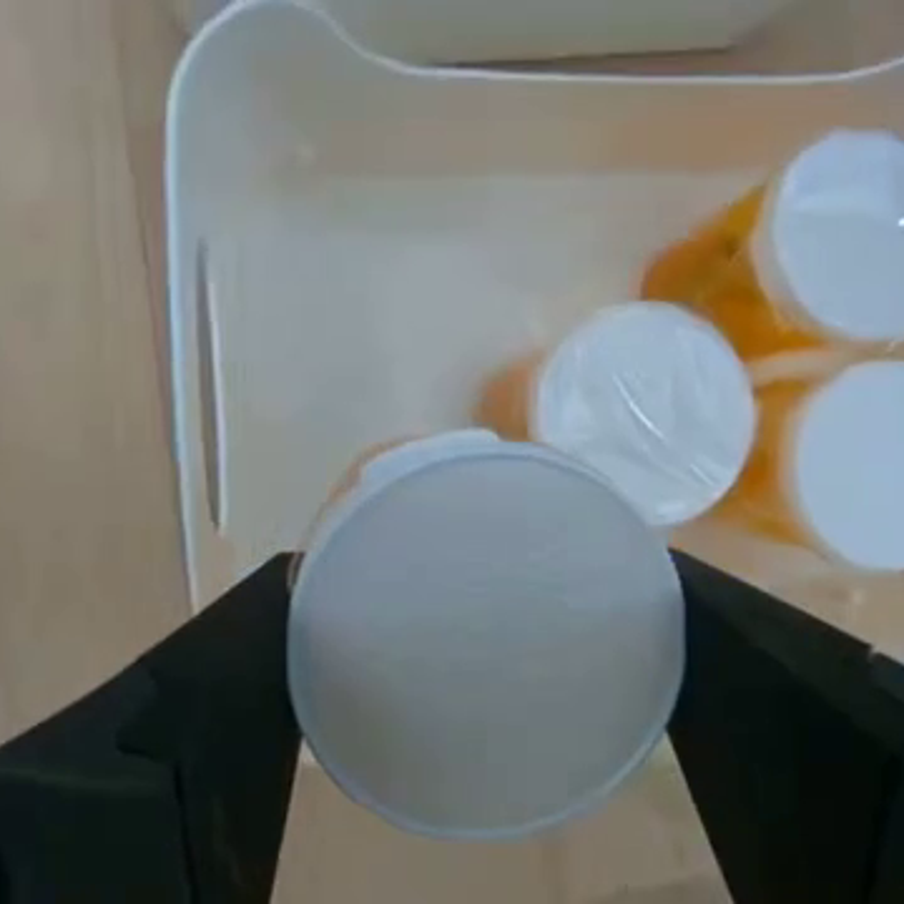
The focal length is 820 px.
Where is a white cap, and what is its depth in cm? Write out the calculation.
Pixel: (488, 611)
Edge pixels: (487, 435), (487, 837)
Size in the image = 837 - 435 = 402 px
Real size ≈ 4.4 cm
Depth = focal length * real size / size in the image = 820 * 4.4 / 402 = 9.0 cm
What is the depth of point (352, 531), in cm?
8.8
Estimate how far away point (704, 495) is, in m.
0.162
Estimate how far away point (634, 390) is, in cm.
15.9
